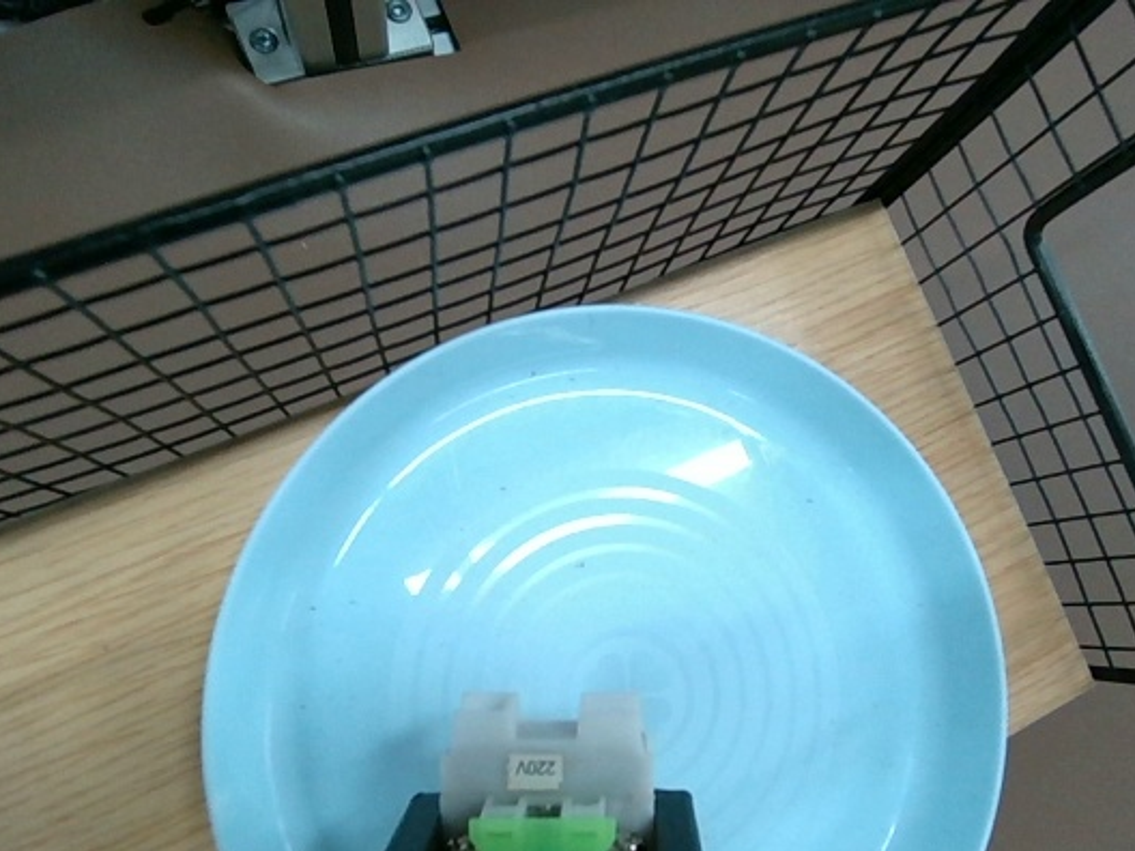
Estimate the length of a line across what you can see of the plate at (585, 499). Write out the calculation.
Physical size ≈ 18.6 cm
Edge pixels: (220, 618), (994, 618)
Size in the image = 994 - 220 = 774 px
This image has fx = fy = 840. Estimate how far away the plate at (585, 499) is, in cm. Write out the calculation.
Depth = focal length * physical size / size in the image = 840 * 18.6 / 774 = 20.2 cm
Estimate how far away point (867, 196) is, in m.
0.24
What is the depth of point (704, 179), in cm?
21.4
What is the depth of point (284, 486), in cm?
18.2
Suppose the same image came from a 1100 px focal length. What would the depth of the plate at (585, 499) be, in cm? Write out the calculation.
Depth = focal length * physical size / size in the image = 1100 * 18.6 / 774 = 26.4 cm
